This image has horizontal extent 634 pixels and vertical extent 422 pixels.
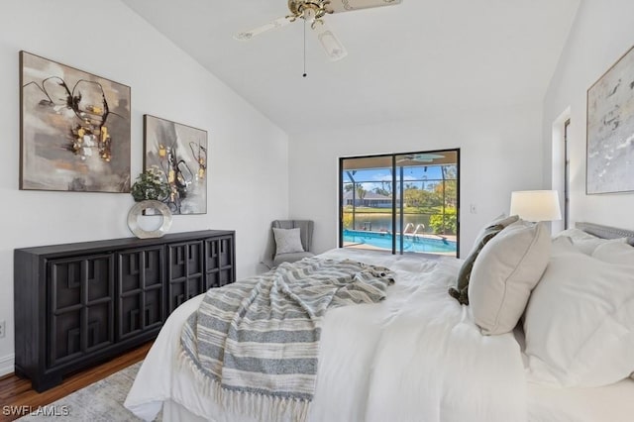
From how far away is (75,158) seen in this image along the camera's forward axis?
2.56 m

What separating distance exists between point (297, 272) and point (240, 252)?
2.41m

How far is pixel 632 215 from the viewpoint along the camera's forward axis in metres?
1.67

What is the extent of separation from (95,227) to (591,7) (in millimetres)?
4166

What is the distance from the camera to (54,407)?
188cm

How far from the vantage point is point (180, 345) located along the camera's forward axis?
1.45 meters

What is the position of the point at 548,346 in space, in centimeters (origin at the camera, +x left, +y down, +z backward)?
(-74, 43, -103)

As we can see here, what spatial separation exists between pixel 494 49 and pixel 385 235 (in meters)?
2.73

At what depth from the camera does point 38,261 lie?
6.69 feet

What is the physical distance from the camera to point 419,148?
4410 millimetres

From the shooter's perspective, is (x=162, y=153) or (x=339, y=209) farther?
(x=339, y=209)

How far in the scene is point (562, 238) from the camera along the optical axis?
1.79 metres

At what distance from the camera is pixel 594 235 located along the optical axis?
79.8 inches

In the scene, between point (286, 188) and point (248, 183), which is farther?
point (286, 188)

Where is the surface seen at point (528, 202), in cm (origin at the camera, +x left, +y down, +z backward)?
(-187, -7, -283)

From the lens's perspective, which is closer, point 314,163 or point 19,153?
point 19,153

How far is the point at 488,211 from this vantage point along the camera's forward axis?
13.2ft

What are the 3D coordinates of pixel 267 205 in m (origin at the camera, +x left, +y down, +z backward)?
(0.75, -0.08, -4.89)

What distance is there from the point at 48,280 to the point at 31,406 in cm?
73

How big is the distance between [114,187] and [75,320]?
1.15 m

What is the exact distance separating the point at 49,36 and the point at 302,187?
349cm

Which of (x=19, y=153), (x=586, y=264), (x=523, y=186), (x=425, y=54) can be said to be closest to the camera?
(x=586, y=264)

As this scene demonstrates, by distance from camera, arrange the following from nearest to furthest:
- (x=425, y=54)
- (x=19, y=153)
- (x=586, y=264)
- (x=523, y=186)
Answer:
(x=586, y=264)
(x=19, y=153)
(x=425, y=54)
(x=523, y=186)
